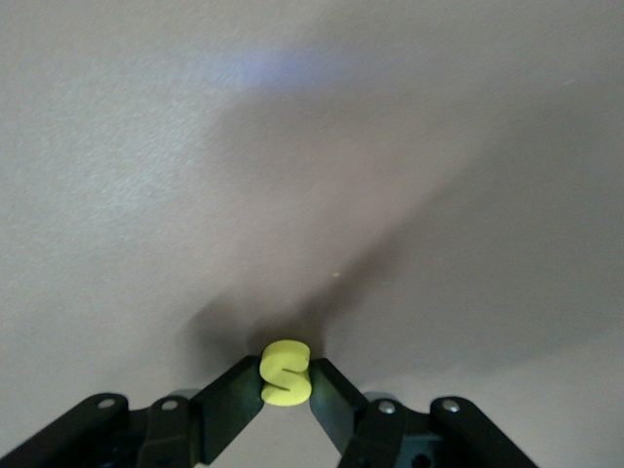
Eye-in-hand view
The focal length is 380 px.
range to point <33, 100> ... 124 millimeters
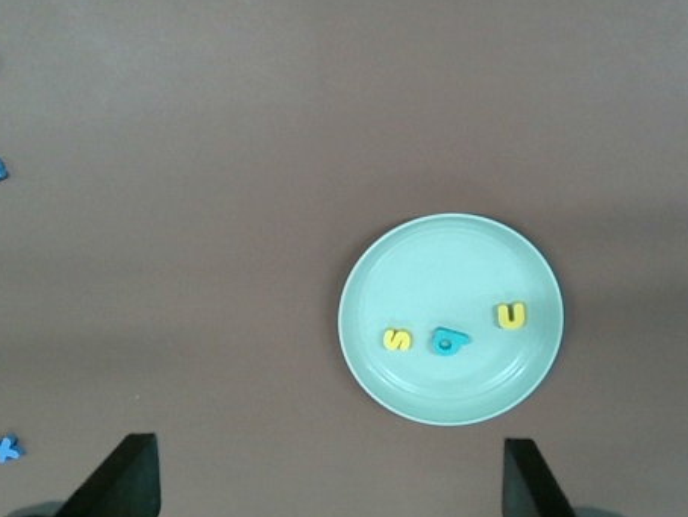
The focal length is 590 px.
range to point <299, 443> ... 586 millimeters
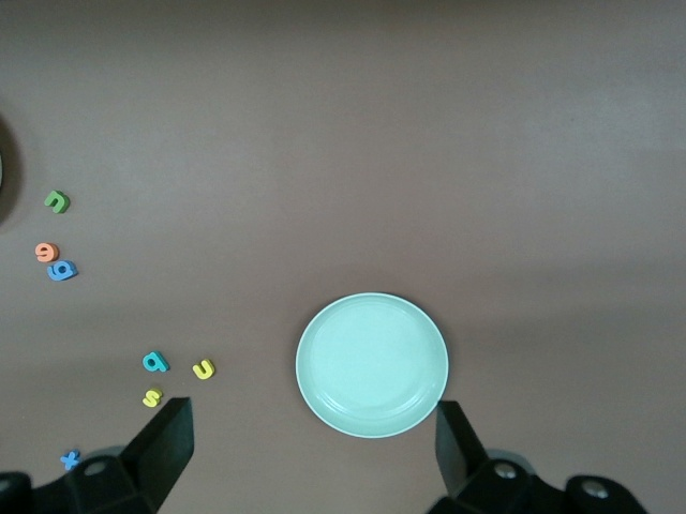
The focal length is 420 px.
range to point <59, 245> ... 560 millimeters
